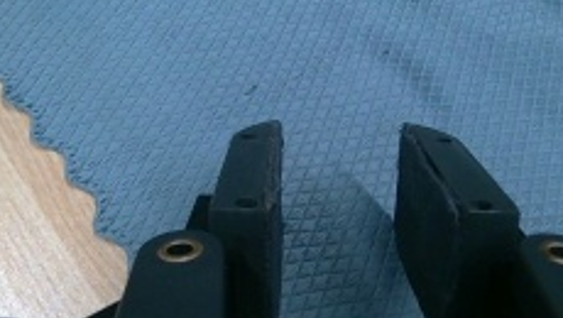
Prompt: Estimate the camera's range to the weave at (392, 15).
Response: 14.3 centimetres

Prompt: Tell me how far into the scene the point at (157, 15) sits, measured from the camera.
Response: 14.1 centimetres

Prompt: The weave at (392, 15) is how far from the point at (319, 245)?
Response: 6.9 centimetres

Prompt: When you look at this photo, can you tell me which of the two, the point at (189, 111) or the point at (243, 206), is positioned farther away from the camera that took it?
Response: The point at (189, 111)

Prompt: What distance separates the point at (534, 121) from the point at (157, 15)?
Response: 9.9 centimetres

